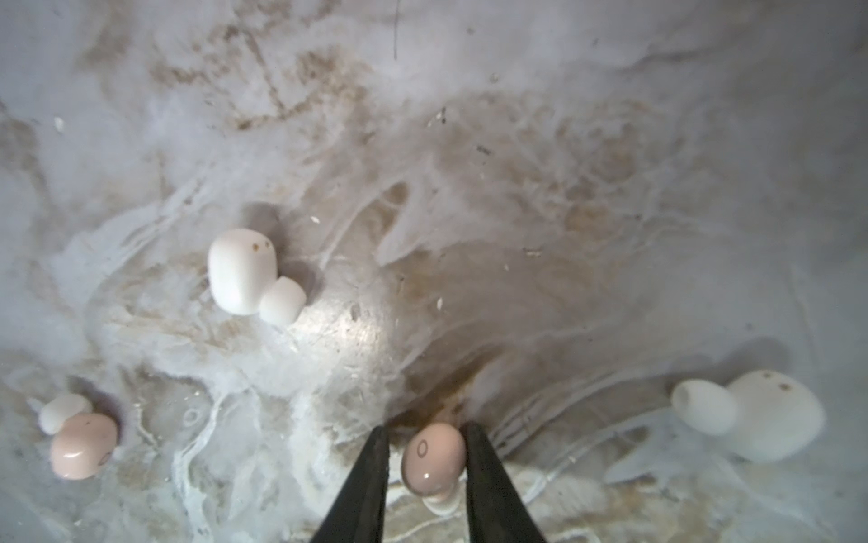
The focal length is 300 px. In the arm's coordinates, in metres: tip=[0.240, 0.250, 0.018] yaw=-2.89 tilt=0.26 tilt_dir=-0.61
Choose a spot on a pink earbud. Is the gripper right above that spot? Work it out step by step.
Pink earbud: at (435, 458)
Spot straight below the gripper: (424, 442)
Gap right in the picture ≈ 0.004 m
Gap up in the picture ≈ 0.003 m
Picture right, in the arm's axes = (cos(yaw), sin(yaw)) = (cos(-2.89), sin(-2.89)) = (-0.969, -0.249)
Picture up, in the arm's axes = (-sin(yaw), cos(yaw)) = (0.249, -0.969)
Move = gap right * picture right + gap up * picture up = 0.004 * (-0.969, -0.249) + 0.003 * (0.249, -0.969) = (-0.003, -0.004) m
Target = tip + move = (0.240, 0.250) + (-0.003, -0.004) = (0.237, 0.246) m
Distance to move = sqrt((-0.003)^2 + (-0.004)^2) = 0.005 m
Lined up (within 0.02 m)? 0.005 < 0.02, so yes
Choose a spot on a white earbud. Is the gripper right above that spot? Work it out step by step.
White earbud: at (770, 413)
Spot straight below the gripper: (424, 442)
Gap right in the picture ≈ 0.083 m
Gap up in the picture ≈ 0.024 m
Picture right, in the arm's axes = (cos(yaw), sin(yaw)) = (cos(-2.89), sin(-2.89)) = (-0.969, -0.249)
Picture up, in the arm's axes = (-sin(yaw), cos(yaw)) = (0.249, -0.969)
Move = gap right * picture right + gap up * picture up = 0.083 * (-0.969, -0.249) + 0.024 * (0.249, -0.969) = (-0.074, -0.044) m
Target = tip + move = (0.240, 0.250) + (-0.074, -0.044) = (0.166, 0.206) m
Distance to move = sqrt((-0.074)^2 + (-0.044)^2) = 0.086 m
Lined up (within 0.02 m)? 0.086 >= 0.02, so no
